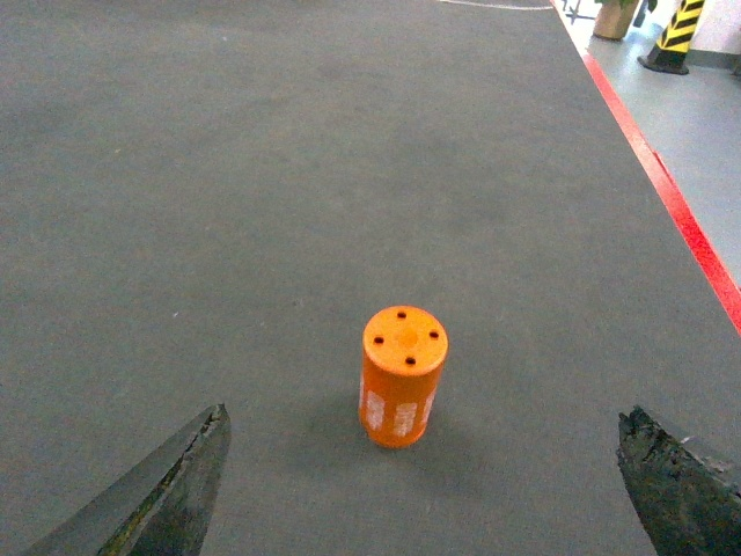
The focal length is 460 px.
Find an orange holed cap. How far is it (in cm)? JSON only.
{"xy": [405, 341], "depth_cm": 22.4}
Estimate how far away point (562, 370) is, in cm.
32.1
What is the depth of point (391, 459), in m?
0.270
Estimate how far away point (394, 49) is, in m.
0.737
